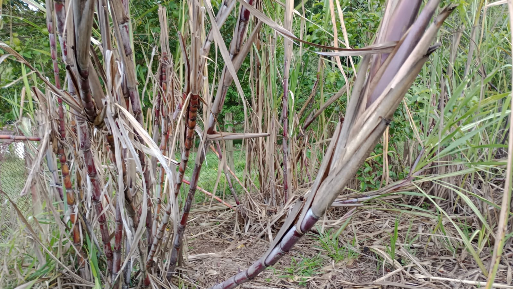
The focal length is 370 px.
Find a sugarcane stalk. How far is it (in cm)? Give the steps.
Position in the image: (162, 106)
Endpoints: (150, 248), (165, 10)
Span in the image = sqrt((165 - 150)**2 + (248 - 10)**2) = 238 px
Actual span ~ 138.8 cm
Depth = focal length * actual span / span in the image = 370 * 138.8 / 238 = 215.8 cm
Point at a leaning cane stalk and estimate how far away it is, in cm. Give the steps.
Position in the image: (216, 109)
Endpoints: (168, 277), (251, 0)
Span in the image = sqrt((251 - 168)**2 + (277 - 0)**2) = 289 px
Actual span ~ 130.7 cm
Depth = focal length * actual span / span in the image = 370 * 130.7 / 289 = 167.3 cm
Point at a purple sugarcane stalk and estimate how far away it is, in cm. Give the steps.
Position in the image: (169, 204)
Endpoints: (149, 266), (257, 25)
Span in the image = sqrt((257 - 149)**2 + (266 - 25)**2) = 264 px
Actual span ~ 140.3 cm
Depth = focal length * actual span / span in the image = 370 * 140.3 / 264 = 196.6 cm
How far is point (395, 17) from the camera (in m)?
1.036
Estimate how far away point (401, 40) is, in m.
0.996
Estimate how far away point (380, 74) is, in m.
1.060
